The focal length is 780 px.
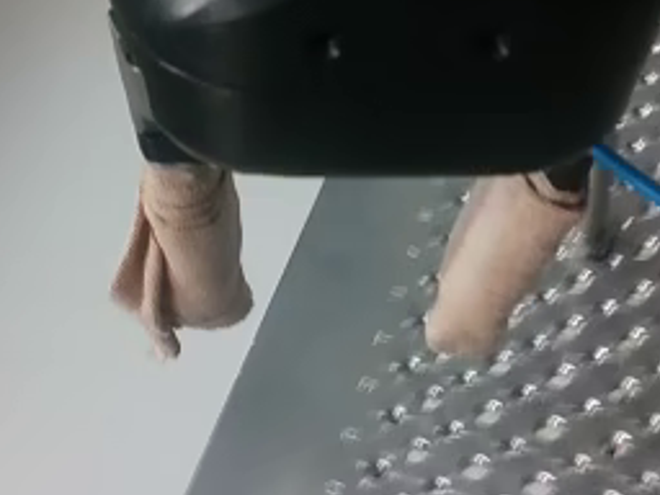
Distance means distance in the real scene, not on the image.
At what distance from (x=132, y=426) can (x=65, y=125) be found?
184 millimetres

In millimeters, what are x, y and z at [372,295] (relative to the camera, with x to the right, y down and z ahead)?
(17, 19, 305)

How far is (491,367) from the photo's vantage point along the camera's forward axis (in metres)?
0.278

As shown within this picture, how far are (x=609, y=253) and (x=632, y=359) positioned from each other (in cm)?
4.5

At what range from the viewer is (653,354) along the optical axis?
271mm

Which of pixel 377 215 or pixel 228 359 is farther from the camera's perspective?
pixel 377 215

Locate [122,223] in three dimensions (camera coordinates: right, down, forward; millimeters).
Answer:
(-95, -11, 355)

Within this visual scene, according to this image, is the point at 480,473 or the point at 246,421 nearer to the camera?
the point at 480,473

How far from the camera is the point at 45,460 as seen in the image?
0.947 ft

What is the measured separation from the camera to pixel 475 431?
265 mm

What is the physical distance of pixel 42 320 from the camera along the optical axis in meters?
0.329

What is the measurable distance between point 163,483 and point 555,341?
147mm

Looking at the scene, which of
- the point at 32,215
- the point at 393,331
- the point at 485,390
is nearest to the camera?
the point at 485,390

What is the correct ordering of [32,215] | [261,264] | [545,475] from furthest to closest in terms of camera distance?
[32,215] > [261,264] > [545,475]

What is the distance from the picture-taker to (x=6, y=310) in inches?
13.24

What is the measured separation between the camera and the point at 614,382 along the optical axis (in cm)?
26.7

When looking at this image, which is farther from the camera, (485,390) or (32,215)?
(32,215)

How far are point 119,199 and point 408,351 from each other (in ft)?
0.527

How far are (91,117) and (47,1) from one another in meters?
0.123

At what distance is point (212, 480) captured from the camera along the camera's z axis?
0.889 feet

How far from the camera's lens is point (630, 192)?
314 millimetres

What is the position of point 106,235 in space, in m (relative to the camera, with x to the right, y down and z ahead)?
(-0.101, -0.005, 0.352)

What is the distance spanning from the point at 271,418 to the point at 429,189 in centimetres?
11.9
